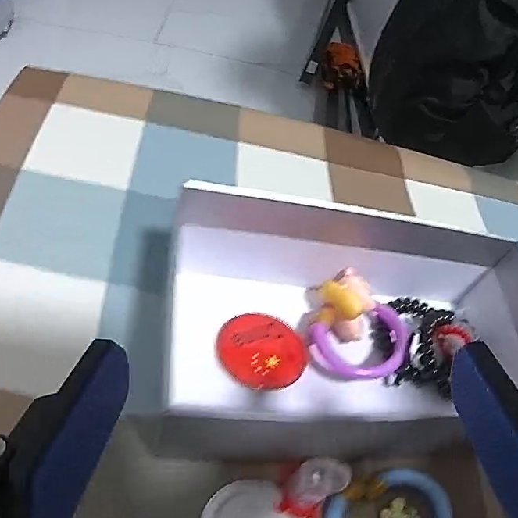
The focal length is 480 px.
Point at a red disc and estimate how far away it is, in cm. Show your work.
Pixel: (259, 350)
Opposite edges: (230, 320), (292, 382)
Size in pixels = √((292 - 230)² + (382 - 320)²) = 88 px
True size ≈ 4.1 cm
Depth = focal length × true size / size in pixels = 480 × 4.1 / 88 = 22.4 cm
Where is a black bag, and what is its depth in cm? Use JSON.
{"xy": [481, 37], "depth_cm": 46.2}
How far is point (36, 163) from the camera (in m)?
0.246
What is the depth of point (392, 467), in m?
0.200
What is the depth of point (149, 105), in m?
0.311
